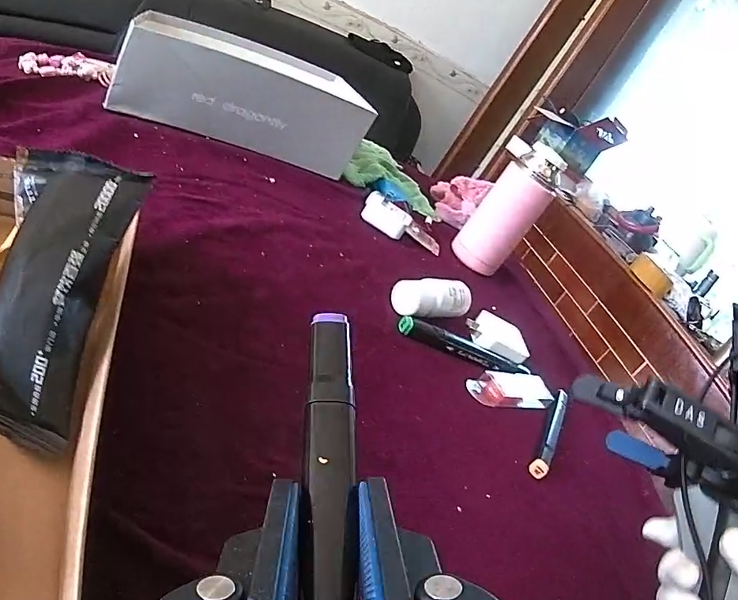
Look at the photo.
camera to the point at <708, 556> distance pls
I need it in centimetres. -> 20.5 centimetres
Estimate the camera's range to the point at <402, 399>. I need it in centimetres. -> 31.9 centimetres
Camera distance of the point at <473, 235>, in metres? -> 0.591 metres
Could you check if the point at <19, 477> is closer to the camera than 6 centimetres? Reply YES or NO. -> NO
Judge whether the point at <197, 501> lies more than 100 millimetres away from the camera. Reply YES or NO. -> YES
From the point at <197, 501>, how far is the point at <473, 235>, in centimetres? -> 48.4 centimetres
